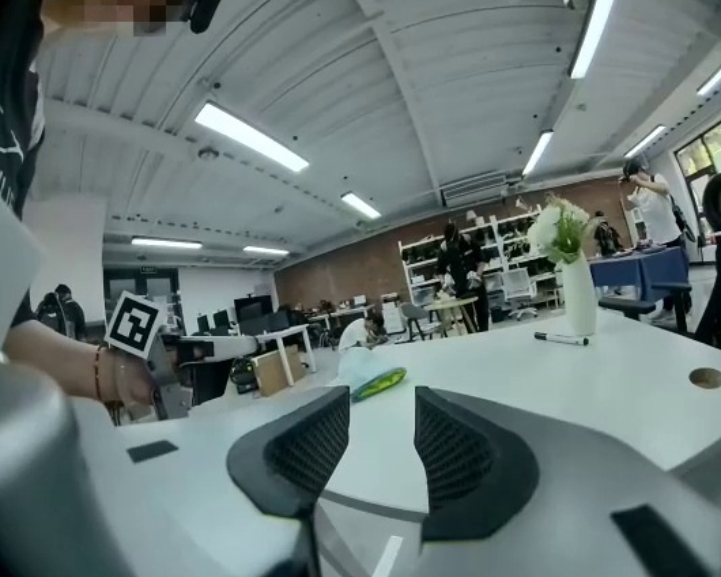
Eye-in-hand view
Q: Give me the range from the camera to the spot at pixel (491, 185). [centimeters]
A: ~330.1 centimeters
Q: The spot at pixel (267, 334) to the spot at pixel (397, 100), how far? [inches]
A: ~127.8 inches
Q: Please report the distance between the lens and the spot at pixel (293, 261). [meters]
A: ~5.439 meters
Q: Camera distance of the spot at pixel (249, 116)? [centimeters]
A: ~153.6 centimeters
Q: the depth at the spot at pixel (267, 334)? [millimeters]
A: ~2733 millimeters
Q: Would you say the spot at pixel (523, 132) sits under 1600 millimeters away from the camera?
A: No
